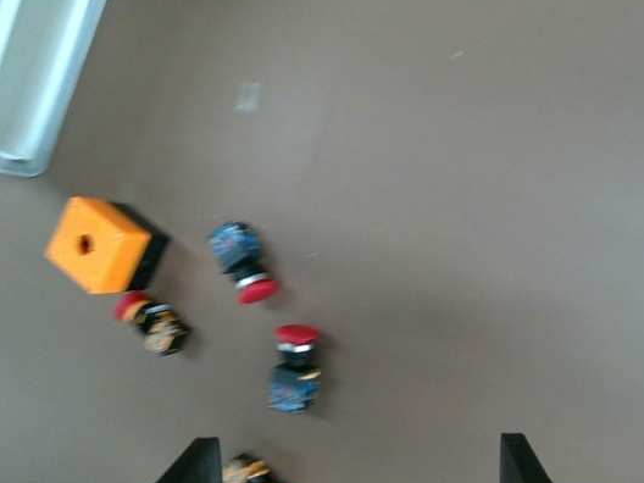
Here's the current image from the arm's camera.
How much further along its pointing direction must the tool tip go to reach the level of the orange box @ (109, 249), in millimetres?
About 304 millimetres.
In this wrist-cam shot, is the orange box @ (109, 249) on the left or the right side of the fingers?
Going by the photo, left.
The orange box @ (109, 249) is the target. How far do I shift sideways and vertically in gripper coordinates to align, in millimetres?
You'd move 270 millimetres left and 52 millimetres up.
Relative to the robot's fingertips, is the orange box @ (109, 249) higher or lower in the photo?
The orange box @ (109, 249) is higher in the photo.
